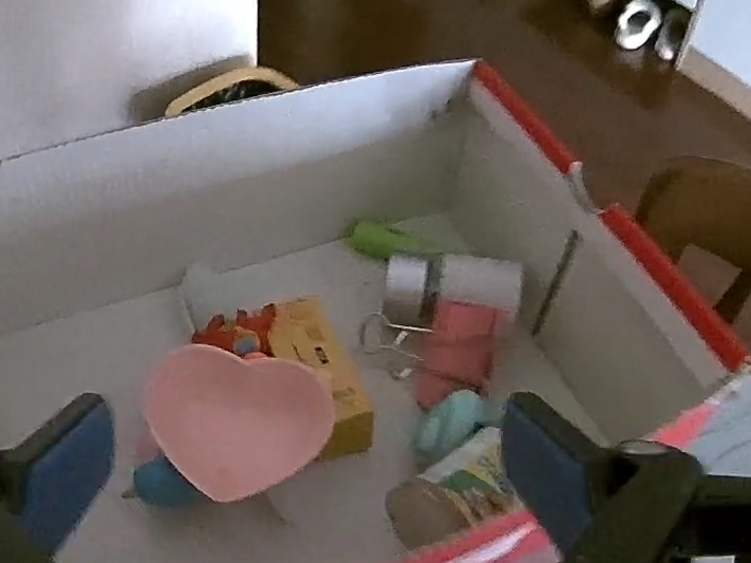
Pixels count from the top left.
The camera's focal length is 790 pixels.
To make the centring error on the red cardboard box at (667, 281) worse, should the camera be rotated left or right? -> Left
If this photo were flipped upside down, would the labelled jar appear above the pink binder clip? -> Yes
